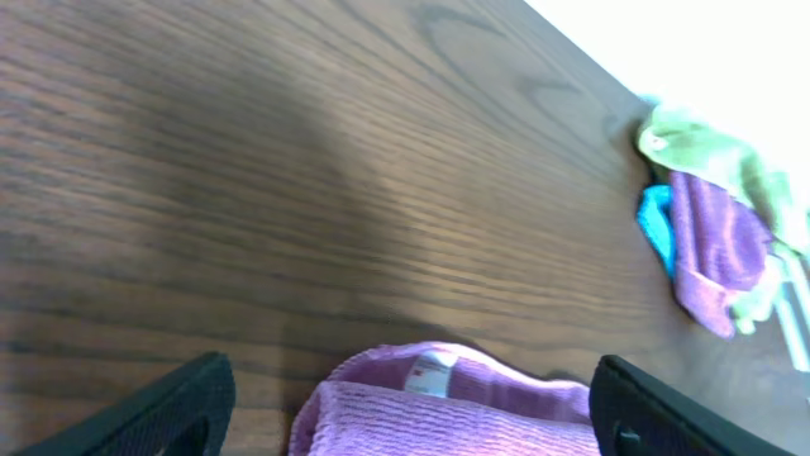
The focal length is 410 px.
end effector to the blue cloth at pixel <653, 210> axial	0.31 meters
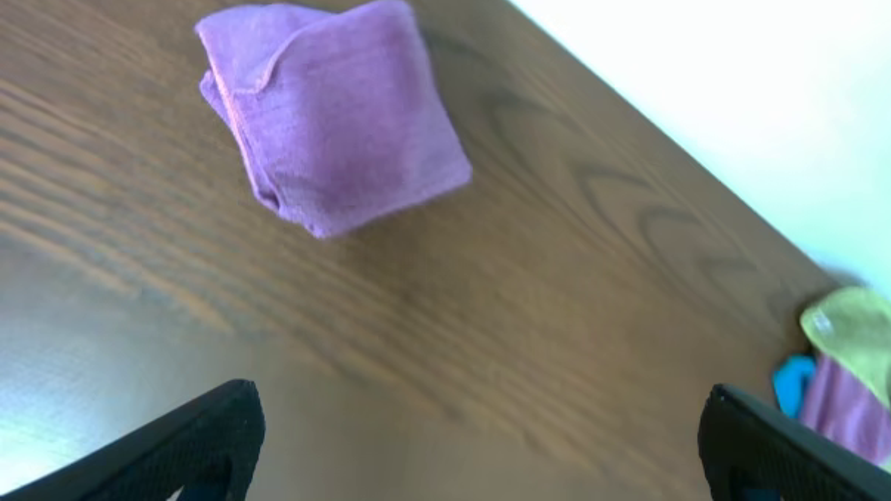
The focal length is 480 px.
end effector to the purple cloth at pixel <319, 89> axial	0.24 meters
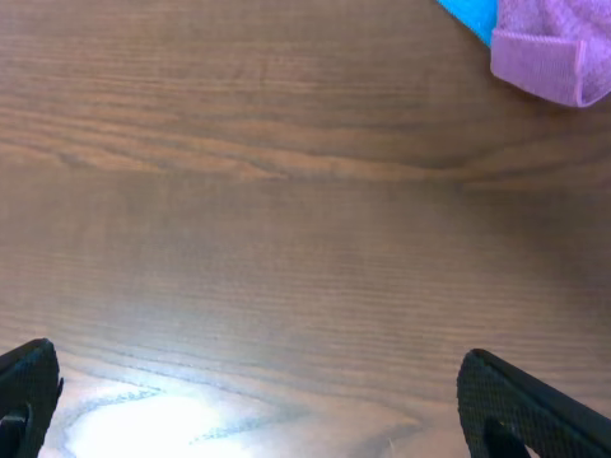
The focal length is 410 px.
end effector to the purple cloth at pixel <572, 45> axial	0.26 meters
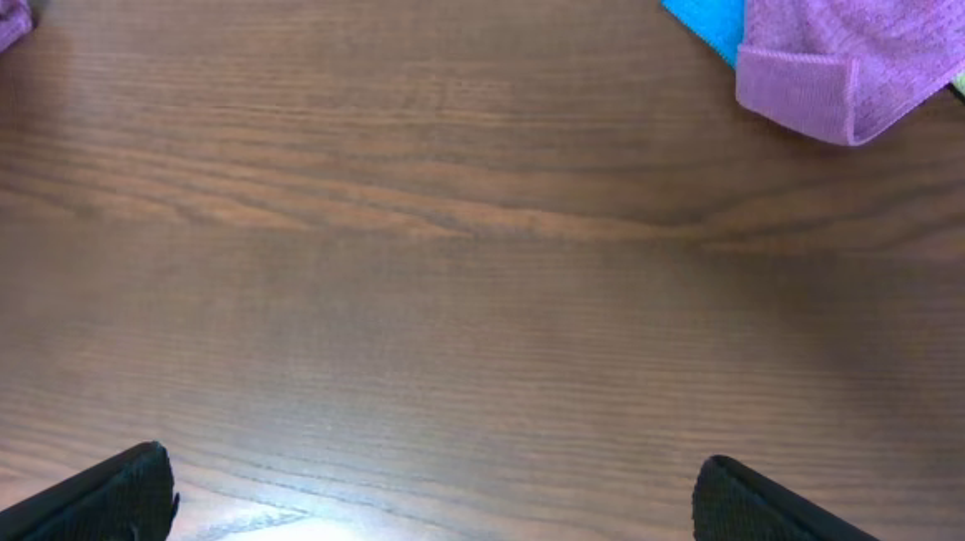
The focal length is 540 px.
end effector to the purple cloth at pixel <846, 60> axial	0.26 meters
